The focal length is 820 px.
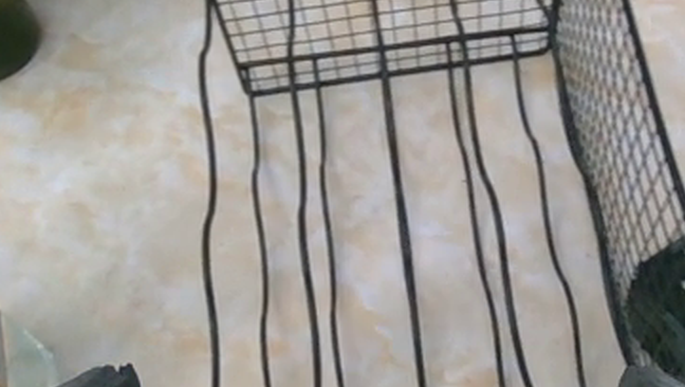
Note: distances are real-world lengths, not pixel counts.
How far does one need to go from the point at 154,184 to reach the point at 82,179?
47 millimetres

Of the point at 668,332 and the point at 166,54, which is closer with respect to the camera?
the point at 668,332

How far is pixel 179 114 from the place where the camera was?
0.536 meters

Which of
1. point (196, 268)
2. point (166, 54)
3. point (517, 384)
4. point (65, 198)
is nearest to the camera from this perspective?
point (517, 384)

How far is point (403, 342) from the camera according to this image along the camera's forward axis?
434mm

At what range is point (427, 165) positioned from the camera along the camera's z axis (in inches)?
19.34

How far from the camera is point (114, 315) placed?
0.467 metres

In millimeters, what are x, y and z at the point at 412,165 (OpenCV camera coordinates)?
(42, -16, 493)

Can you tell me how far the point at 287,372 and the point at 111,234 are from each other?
14.3 cm

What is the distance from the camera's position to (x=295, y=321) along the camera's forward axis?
450 mm

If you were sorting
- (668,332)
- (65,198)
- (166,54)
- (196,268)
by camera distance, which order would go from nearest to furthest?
(668,332)
(196,268)
(65,198)
(166,54)

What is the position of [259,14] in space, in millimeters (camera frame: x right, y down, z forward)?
(-56, -121, 577)

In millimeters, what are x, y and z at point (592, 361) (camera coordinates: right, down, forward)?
(131, 87, 415)

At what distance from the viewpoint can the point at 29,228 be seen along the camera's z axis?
0.506 m

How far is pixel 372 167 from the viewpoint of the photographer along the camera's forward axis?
49.5 cm

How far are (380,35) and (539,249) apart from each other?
0.524ft

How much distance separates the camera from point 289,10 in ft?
1.802

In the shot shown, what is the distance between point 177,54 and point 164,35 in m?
0.020

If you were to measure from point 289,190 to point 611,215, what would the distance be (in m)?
0.187

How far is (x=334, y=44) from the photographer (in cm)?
54.9

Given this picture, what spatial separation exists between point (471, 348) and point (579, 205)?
107mm

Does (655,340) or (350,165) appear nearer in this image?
(655,340)

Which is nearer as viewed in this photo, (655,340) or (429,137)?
(655,340)
